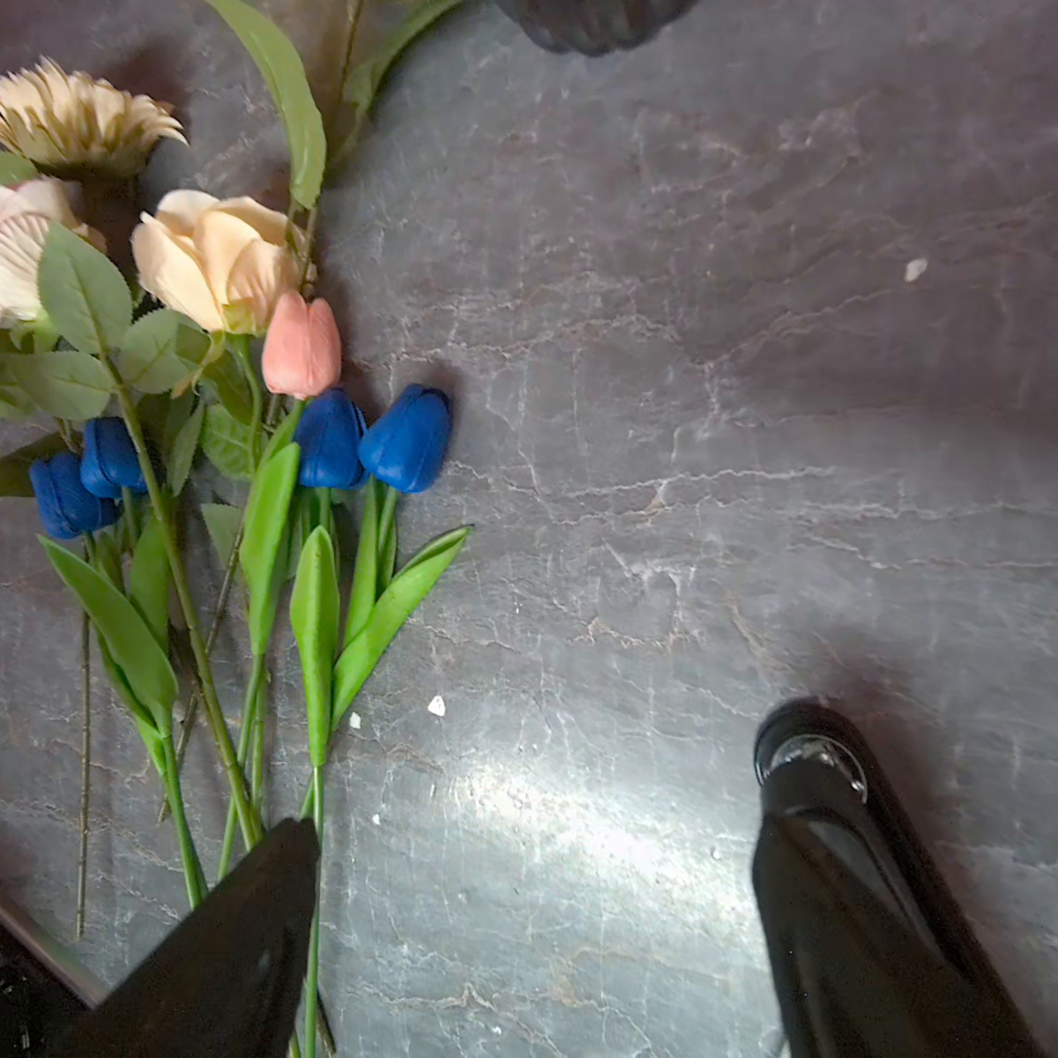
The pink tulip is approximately 3.3 cm in width.
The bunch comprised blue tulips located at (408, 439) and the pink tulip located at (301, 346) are 7.1 cm apart.
